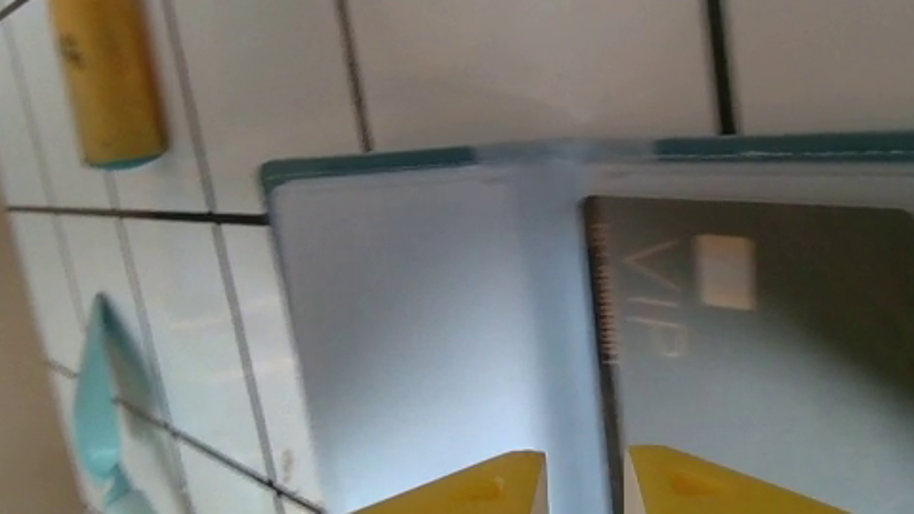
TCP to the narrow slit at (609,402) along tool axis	34 mm
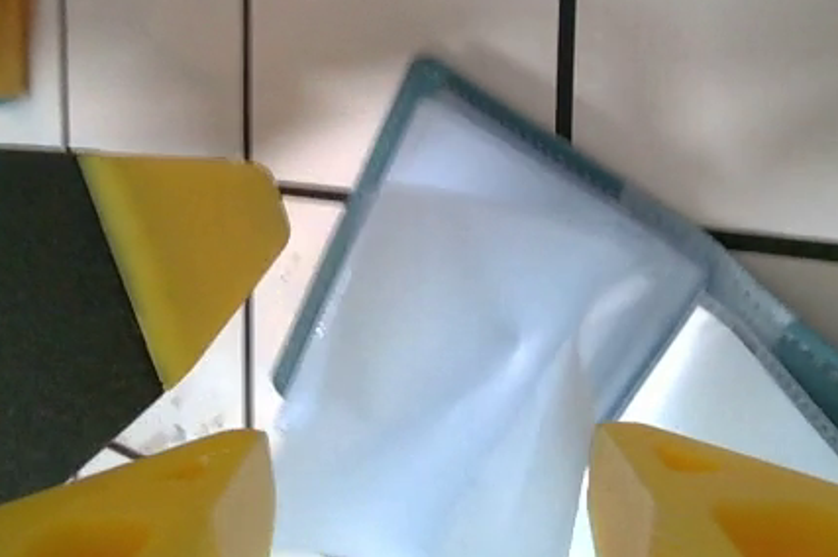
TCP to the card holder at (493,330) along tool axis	65 mm
